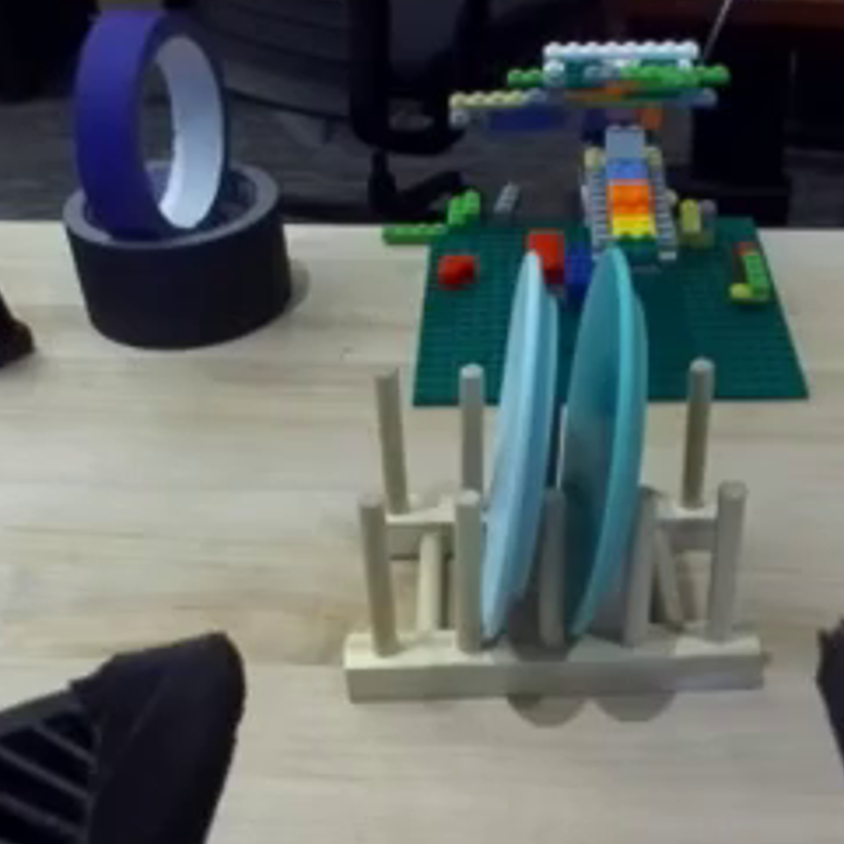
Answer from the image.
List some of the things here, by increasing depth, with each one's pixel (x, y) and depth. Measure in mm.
- light blue plate: [513, 513], 332 mm
- light blue plate: [604, 404], 339 mm
- purple tape roll: [124, 201], 516 mm
- black tape roll: [218, 281], 546 mm
- green lego baseplate: [691, 313], 564 mm
- colorful lego structure: [702, 278], 588 mm

